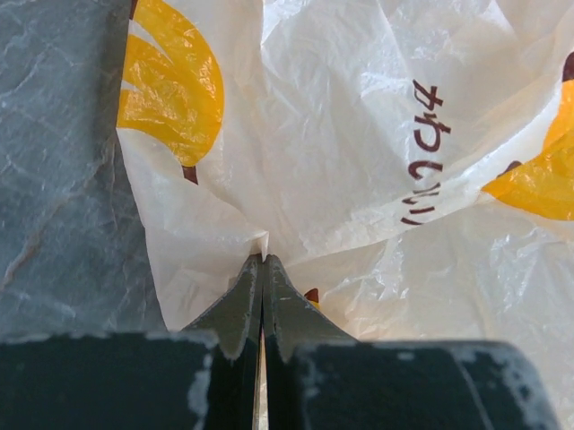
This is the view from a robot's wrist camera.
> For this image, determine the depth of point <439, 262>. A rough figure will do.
about 18 cm
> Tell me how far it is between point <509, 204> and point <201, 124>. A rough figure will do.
about 15 cm
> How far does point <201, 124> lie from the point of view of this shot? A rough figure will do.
about 13 cm
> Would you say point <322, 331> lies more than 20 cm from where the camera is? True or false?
false
